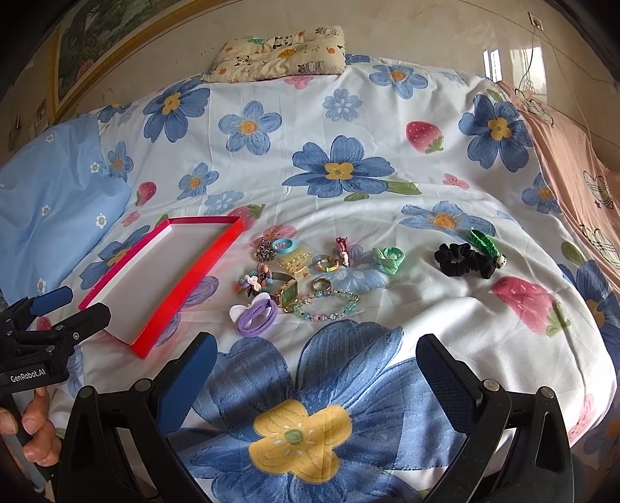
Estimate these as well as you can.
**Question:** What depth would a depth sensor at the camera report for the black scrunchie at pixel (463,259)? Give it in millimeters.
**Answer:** 272 mm

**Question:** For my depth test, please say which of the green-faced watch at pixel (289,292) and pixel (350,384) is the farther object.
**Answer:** the green-faced watch at pixel (289,292)

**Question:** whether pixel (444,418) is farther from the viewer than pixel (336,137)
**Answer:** no

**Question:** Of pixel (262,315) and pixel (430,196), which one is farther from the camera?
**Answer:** pixel (430,196)

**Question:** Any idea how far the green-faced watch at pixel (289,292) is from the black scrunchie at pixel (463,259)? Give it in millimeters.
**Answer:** 230 mm

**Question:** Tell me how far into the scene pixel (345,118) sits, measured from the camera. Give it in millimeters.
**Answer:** 581 mm

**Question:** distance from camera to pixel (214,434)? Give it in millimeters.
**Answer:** 142 mm

